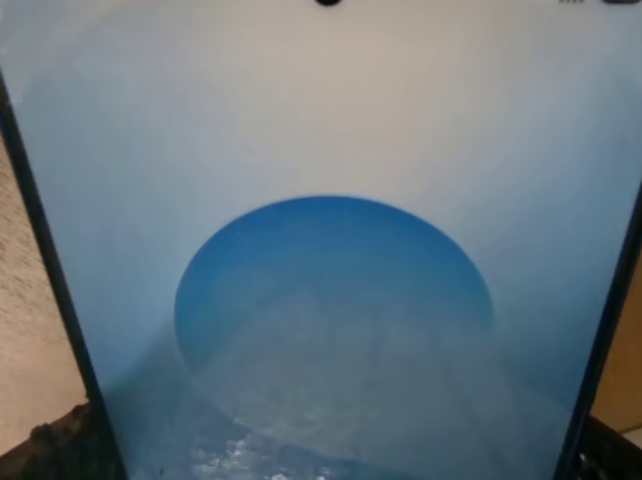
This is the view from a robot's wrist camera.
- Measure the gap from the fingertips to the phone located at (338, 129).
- Approx. 5.8 cm.
